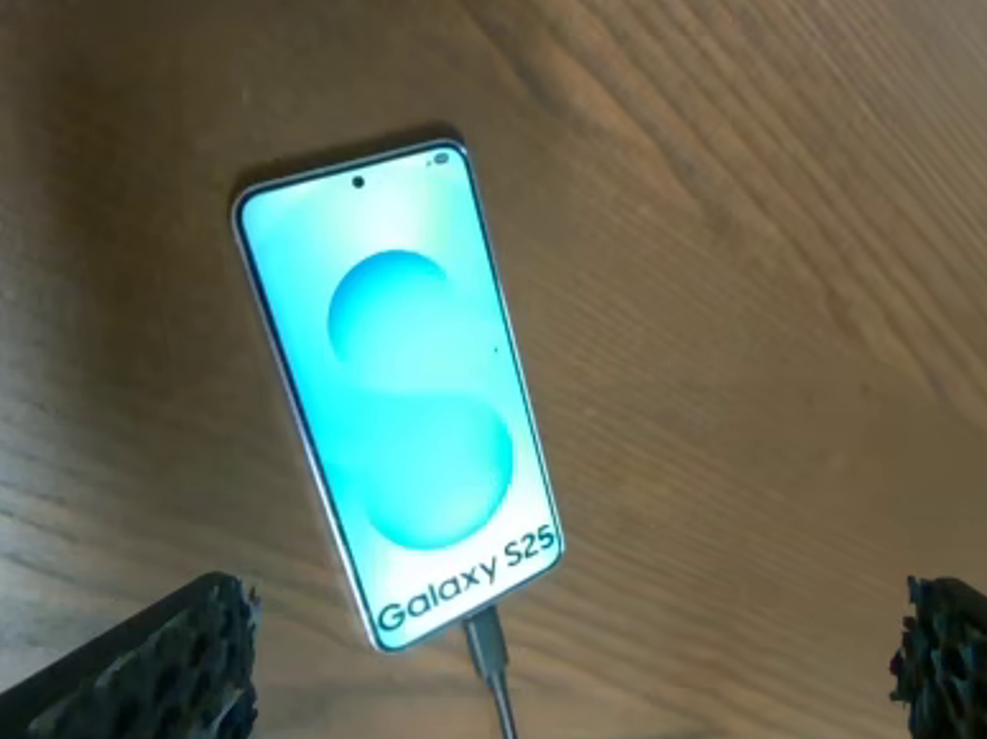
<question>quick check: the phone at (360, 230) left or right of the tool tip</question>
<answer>Looks like left.</answer>
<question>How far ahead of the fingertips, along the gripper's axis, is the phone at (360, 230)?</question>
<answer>Estimated 14.7cm.</answer>
